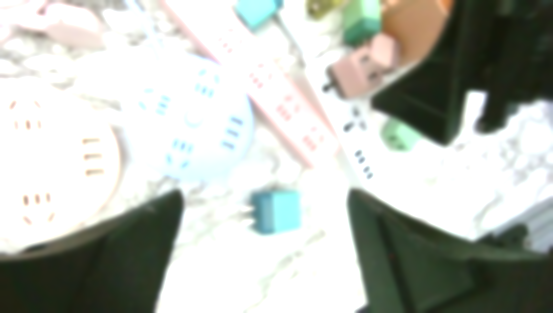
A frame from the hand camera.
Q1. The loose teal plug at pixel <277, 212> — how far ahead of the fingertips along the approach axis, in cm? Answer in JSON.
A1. {"value_cm": 5.9}

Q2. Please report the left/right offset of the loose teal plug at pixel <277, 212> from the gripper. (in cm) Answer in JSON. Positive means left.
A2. {"left_cm": -0.6}

